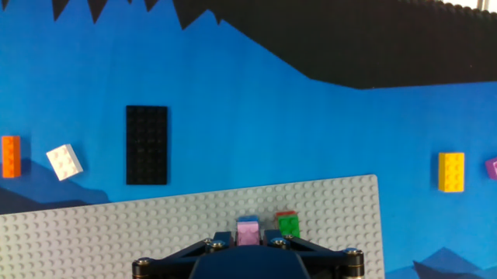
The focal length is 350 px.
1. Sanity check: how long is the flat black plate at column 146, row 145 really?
2.6 inches
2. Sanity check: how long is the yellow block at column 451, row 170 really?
1.3 inches
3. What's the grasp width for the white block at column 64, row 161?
0.8 inches
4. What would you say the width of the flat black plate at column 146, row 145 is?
1.3 inches
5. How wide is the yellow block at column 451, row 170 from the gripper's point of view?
0.8 inches
